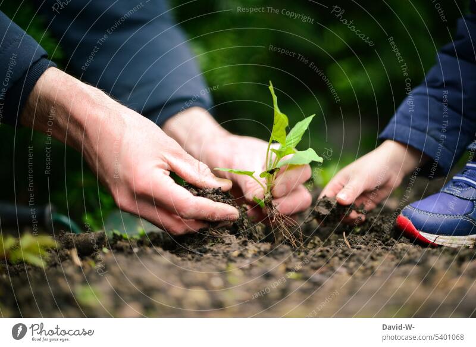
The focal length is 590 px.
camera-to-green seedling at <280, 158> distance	46.0 centimetres.
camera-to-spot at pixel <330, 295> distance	40.0 centimetres.
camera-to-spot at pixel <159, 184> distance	42.3 centimetres.
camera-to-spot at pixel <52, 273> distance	40.9 centimetres.
